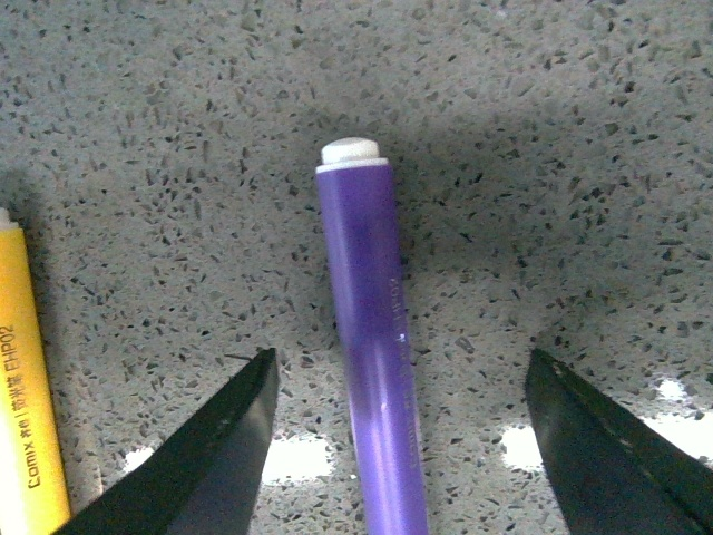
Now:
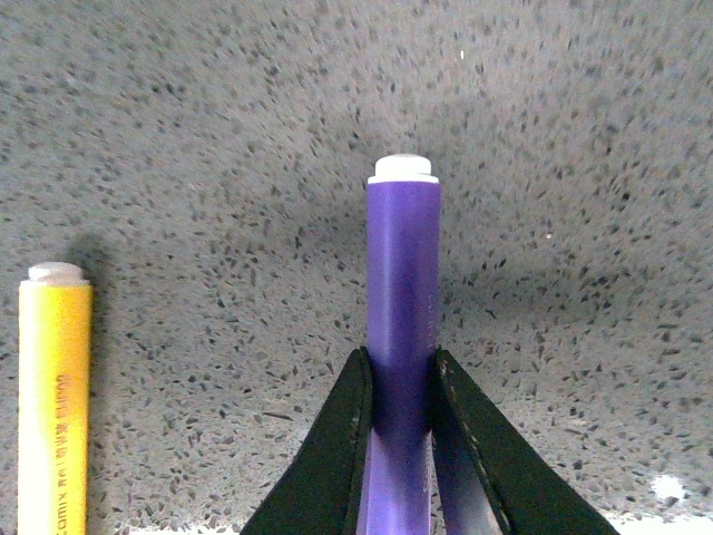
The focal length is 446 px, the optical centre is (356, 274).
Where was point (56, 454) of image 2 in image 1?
[12, 406]
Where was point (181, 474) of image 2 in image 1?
[148, 418]
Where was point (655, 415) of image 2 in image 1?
[649, 341]
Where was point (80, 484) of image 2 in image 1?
[48, 432]
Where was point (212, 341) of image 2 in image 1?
[162, 282]
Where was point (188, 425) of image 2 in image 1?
[149, 370]
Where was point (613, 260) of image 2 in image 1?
[609, 168]
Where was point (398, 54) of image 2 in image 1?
out of view
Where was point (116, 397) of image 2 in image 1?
[71, 345]
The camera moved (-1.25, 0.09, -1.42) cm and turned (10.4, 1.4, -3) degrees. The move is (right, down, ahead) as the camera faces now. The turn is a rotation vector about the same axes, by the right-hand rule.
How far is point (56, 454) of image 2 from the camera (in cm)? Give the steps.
Match in image 1: (12, 406)
Lens distortion: small
Without the rotation = (12, 406) rotated by (-10.4, -1.4, 3) degrees = (-41, 483)
Parallax in x = -41 - 56 = -97 px
Pixels from centre = -41 - 356 = -397 px
Depth = (focal length * move right - pixels from centre * move ahead) / parallax = (446 * (-1.25) - (-397) * (-1.42)) / (-97) = (-557.5 - 563.74) / (-97) = -1121.24 / (-97) = 11.6 cm
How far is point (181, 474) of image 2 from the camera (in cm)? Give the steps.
Match in image 1: (148, 418)
Lens distortion: small
Without the rotation = (148, 418) rotated by (-10.4, -1.4, 3) degrees = (107, 504)
Parallax in x = 107 - 181 = -74 px
Pixels from centre = 107 - 356 = -249 px
Depth = (focal length * move right - pixels from centre * move ahead) / parallax = (446 * (-1.25) - (-249) * (-1.42)) / (-74) = (-557.5 - 353.58) / (-74) = -911.08 / (-74) = 12.3 cm
